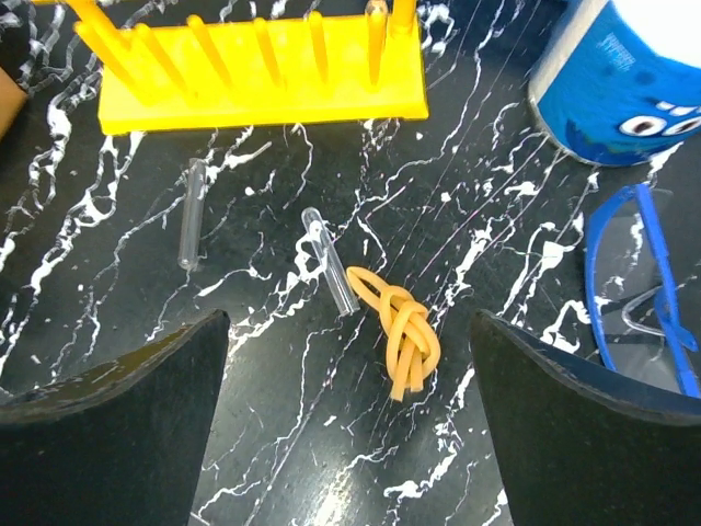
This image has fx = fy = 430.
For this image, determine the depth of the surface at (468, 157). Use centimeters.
The camera is 30.0 centimeters from the surface at (468, 157).
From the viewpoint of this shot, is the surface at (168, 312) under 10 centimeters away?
No.
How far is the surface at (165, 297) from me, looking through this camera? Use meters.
Close to 0.289 meters.
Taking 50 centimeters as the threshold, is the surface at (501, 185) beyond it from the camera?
No.
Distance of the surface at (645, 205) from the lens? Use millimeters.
About 243 millimeters.
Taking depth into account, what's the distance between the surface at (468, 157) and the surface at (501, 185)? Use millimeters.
About 30 millimeters apart.
